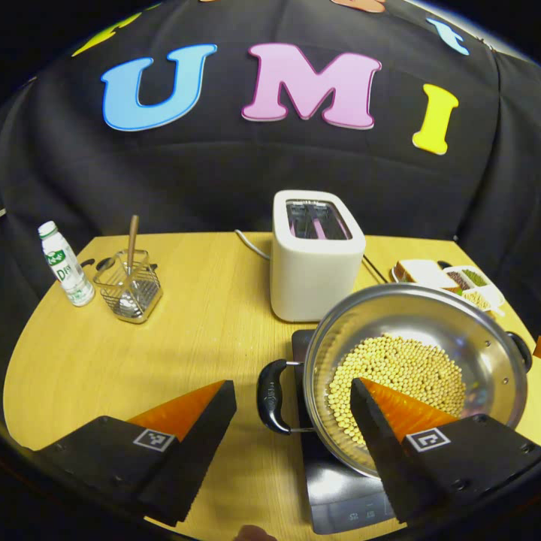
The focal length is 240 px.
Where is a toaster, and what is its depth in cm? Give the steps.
Pixel: (315, 255)
Edges: (270, 254), (361, 259)
Size in pixels = sqrt((361 - 270)^2 + (259 - 254)^2) = 91 px
Physical size ≈ 11.5 cm
Distance from the camera = focal length * physical size / size in pixels = 240 * 11.5 / 91 = 30.3 cm
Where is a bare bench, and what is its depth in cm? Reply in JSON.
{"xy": [113, 361], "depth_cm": 24.3}
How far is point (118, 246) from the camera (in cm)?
51.2
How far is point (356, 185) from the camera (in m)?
0.696
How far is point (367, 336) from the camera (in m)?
0.288
